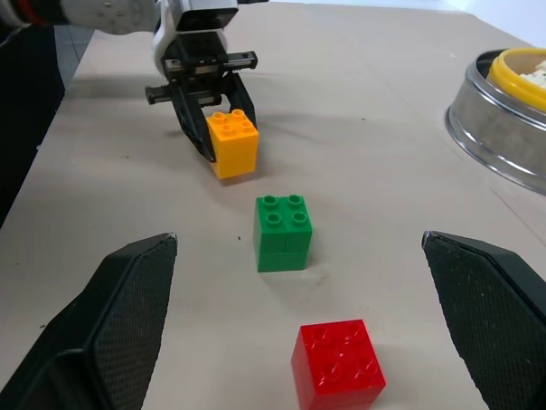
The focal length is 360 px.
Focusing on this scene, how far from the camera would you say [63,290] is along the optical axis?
199mm

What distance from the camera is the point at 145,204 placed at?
25.3cm

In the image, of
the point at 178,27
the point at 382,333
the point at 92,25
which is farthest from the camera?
the point at 92,25

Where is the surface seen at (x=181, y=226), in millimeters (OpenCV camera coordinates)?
(-62, 15, 241)

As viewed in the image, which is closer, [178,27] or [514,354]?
[514,354]

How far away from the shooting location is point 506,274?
0.071 m

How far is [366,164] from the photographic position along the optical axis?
0.316 metres

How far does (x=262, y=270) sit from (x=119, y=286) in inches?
6.16

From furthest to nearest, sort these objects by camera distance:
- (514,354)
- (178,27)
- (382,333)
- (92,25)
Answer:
(92,25) → (178,27) → (382,333) → (514,354)

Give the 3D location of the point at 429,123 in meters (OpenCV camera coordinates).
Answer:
(0.169, -0.088, 0.386)

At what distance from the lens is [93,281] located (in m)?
0.069

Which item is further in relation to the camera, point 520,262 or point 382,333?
point 382,333

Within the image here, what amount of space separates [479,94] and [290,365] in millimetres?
308

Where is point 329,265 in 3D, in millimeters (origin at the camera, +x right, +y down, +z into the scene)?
(36, 39, 230)

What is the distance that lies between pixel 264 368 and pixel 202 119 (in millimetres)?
179

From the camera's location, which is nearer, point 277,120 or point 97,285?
point 97,285

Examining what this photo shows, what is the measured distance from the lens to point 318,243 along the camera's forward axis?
24.2 cm

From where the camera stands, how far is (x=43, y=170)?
0.273 metres

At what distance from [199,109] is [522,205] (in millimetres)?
272

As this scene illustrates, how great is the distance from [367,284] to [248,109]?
0.165 metres

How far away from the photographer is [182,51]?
0.888 ft

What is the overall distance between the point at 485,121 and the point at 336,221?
0.629 ft

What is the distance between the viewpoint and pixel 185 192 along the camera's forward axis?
26.6cm
